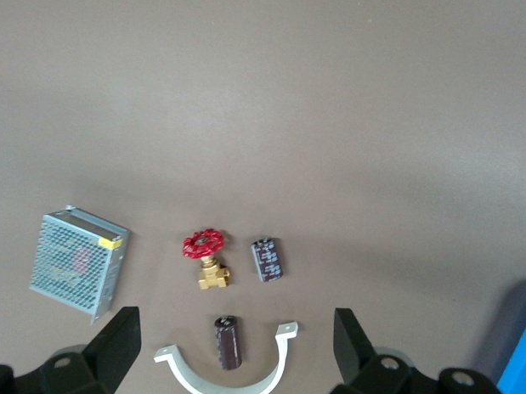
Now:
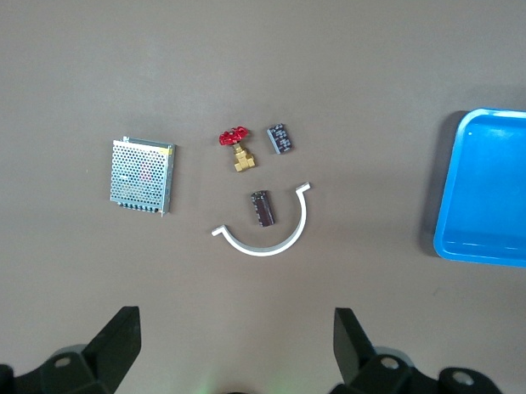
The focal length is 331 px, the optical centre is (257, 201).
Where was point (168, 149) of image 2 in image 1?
[113, 242]
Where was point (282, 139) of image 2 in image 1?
[269, 265]
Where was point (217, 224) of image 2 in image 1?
[166, 342]
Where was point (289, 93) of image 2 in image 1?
[294, 199]
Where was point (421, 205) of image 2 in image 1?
hidden
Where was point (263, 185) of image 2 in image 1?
[235, 309]
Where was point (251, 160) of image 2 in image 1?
[222, 279]
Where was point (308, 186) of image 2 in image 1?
[294, 331]
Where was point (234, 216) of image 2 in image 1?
[190, 337]
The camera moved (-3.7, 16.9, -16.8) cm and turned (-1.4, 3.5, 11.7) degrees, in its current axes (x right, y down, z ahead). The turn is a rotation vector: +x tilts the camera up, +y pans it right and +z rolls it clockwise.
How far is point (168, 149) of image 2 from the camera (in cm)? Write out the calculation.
In image 1: (113, 242)
Lens distortion: small
Corrected for the turn = (113, 242) rotated by (1.4, -3.5, -11.7) degrees = (100, 266)
Parallax in y = 266 - 149 = 117 px
Pixels from centre = 266 - 201 = 65 px
Depth = (focal length · move down - pixels from centre · move ahead) / parallax = (331 · 16.9 - 65 · (-16.8)) / 117 = (5593.9 - (-1092)) / 117 = 6685.9 / 117 = 57.1 cm
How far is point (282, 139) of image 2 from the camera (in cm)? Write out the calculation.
In image 1: (269, 265)
Lens distortion: small
Corrected for the turn = (269, 265) rotated by (1.4, -3.5, -11.7) degrees = (261, 255)
Parallax in y = 255 - 139 = 116 px
Pixels from centre = 255 - 201 = 54 px
Depth = (focal length · move down - pixels from centre · move ahead) / parallax = (331 · 16.9 - 54 · (-16.8)) / 116 = (5593.9 - (-907.2)) / 116 = 6501.1 / 116 = 56.0 cm
